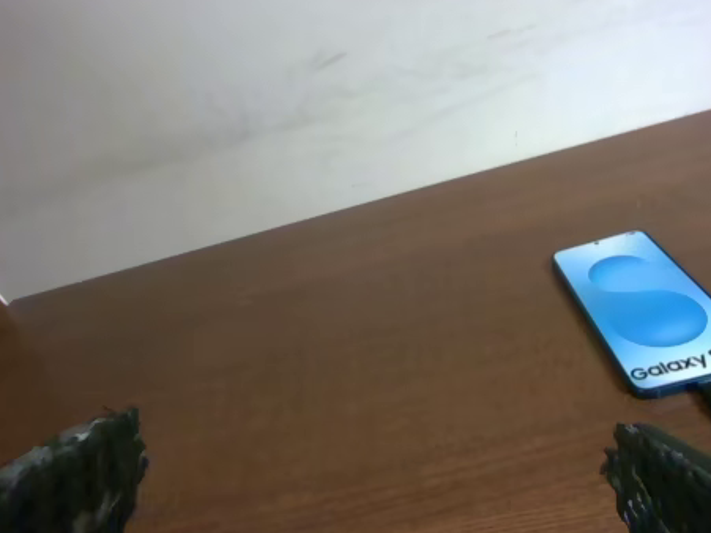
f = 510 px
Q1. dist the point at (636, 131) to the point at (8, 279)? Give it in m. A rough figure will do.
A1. Around 0.82 metres, point to point.

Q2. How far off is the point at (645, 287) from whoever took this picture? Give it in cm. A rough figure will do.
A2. 34 centimetres, roughly.

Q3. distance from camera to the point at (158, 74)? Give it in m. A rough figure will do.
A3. It's roughly 0.57 metres from the lens.

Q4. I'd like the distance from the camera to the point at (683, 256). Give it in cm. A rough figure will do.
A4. The camera is 37 centimetres from the point at (683, 256).

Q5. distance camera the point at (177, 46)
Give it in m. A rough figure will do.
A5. I'd say 0.55 metres.

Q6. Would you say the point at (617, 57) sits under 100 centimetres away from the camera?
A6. Yes.

